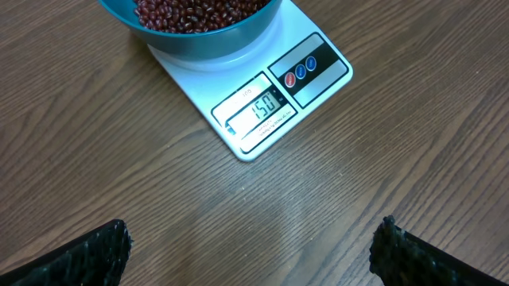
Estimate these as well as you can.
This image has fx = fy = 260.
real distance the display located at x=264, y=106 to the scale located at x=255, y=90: 0.018 m
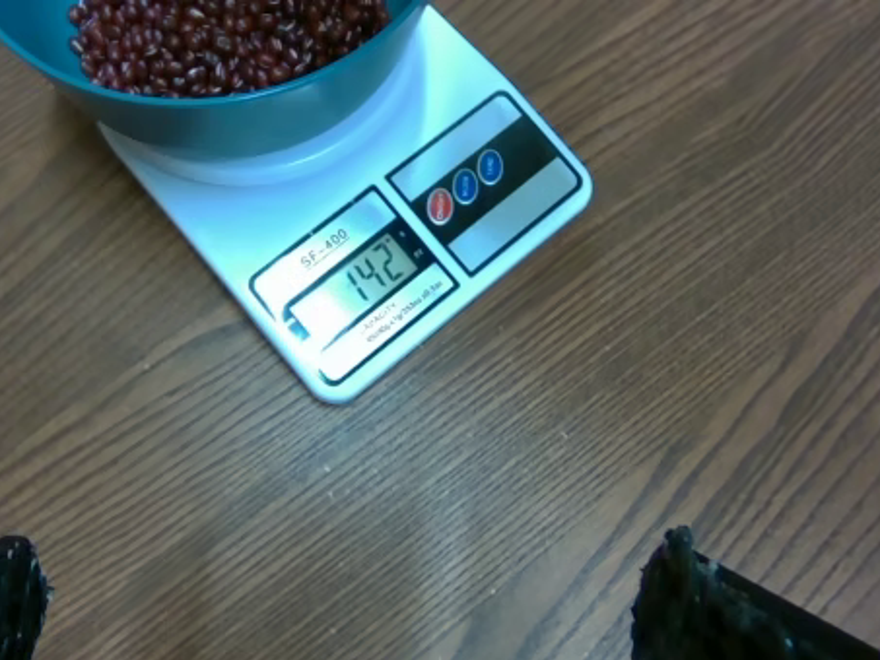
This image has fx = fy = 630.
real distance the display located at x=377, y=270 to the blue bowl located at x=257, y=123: 0.081 m
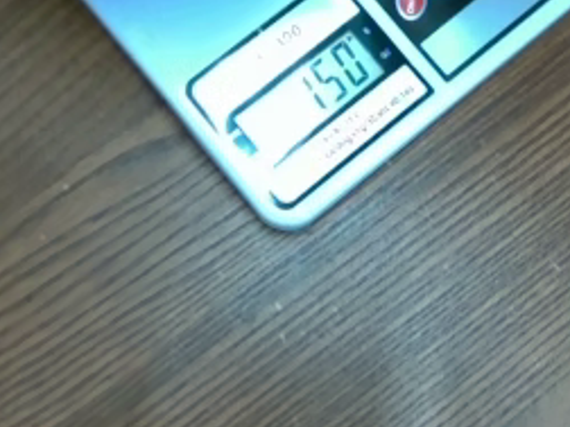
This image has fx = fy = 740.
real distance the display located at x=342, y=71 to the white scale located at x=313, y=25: 0.019 m
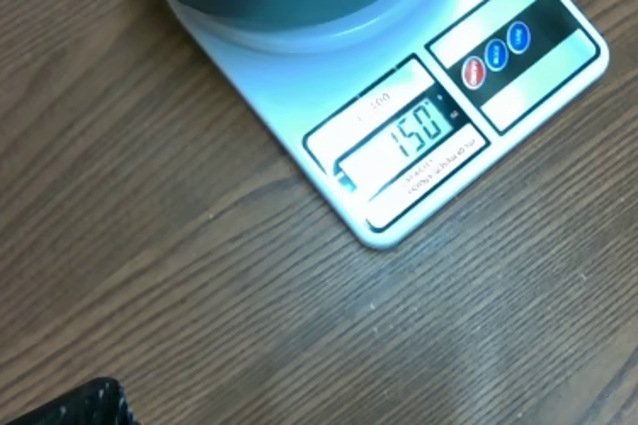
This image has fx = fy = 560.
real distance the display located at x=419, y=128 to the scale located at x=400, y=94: 0.018 m
